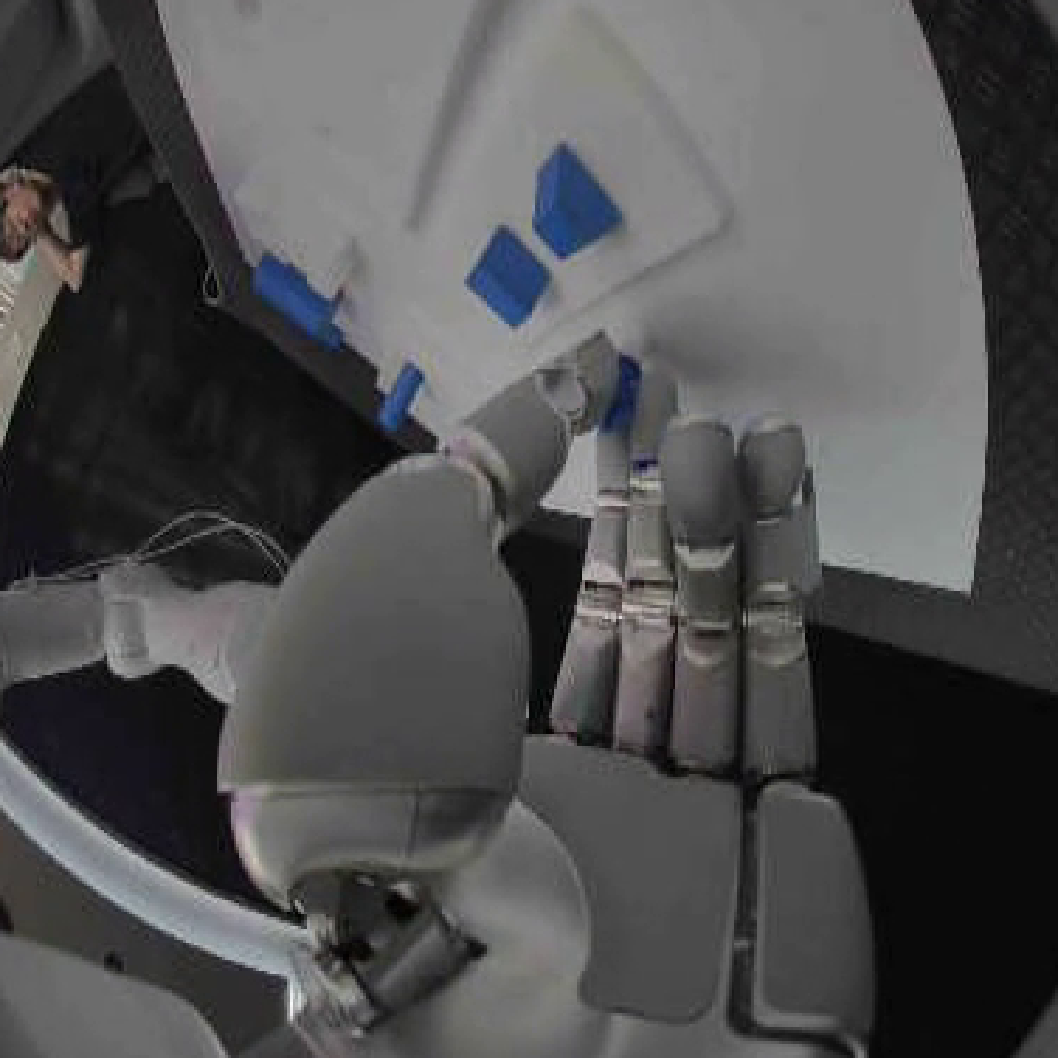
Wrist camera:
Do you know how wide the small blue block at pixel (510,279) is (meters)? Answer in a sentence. To grasp the small blue block at pixel (510,279), the gripper must open about 0.020 m.
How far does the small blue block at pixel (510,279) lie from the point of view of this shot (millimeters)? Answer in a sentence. In camera coordinates, the small blue block at pixel (510,279) has a depth of 109 mm.
